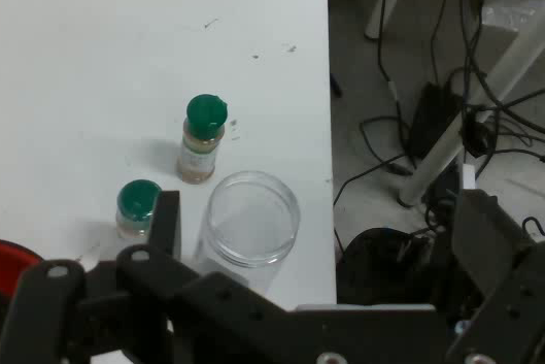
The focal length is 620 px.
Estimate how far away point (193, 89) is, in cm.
67.4
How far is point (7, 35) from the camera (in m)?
0.68
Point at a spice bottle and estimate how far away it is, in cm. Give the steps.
Pixel: (205, 121)
Endpoints: (183, 135), (219, 142)
Span in the image = √((219 − 183)² + (142 − 135)²) = 37 px
Physical span ≈ 3.2 cm
Depth = focal length × physical span / span in the image = 620 × 3.2 / 37 = 53.6 cm
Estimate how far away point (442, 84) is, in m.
1.46
